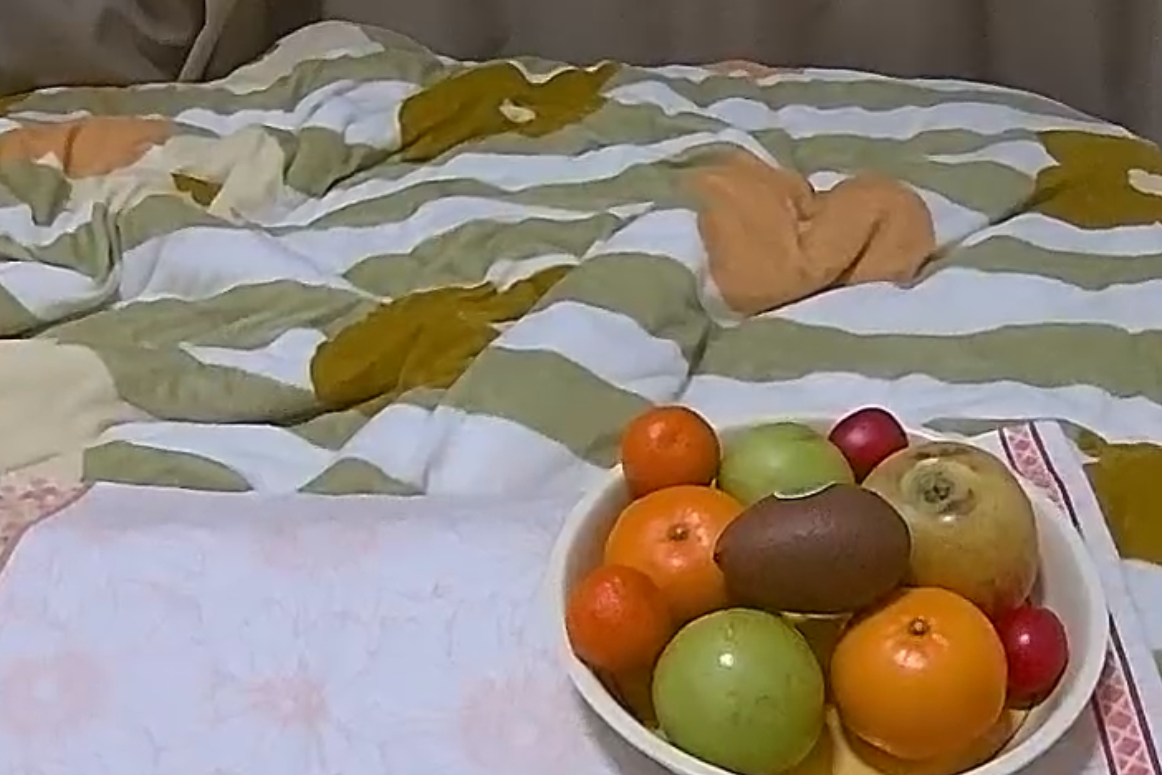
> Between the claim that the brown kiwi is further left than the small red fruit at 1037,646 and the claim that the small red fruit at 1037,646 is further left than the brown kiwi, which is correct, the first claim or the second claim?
the first claim
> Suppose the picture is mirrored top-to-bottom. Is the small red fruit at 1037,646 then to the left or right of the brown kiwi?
right
